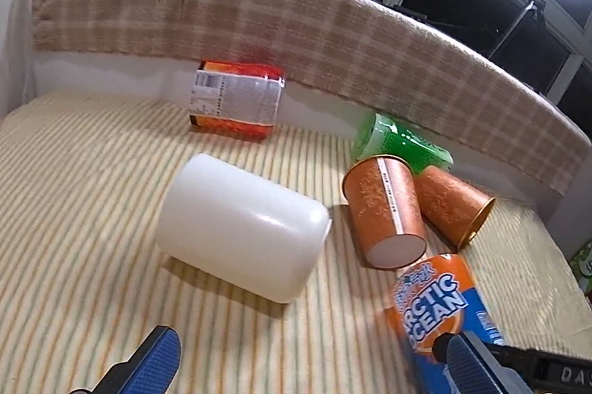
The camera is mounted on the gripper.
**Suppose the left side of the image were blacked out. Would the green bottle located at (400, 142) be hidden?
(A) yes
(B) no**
B

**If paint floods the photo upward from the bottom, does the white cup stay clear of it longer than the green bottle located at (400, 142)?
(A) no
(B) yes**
A

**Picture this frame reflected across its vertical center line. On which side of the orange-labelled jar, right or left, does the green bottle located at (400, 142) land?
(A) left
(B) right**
A

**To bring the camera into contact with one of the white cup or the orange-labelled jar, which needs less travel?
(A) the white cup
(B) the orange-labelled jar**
A

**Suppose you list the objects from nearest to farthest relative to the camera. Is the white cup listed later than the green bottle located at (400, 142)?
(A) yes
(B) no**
B

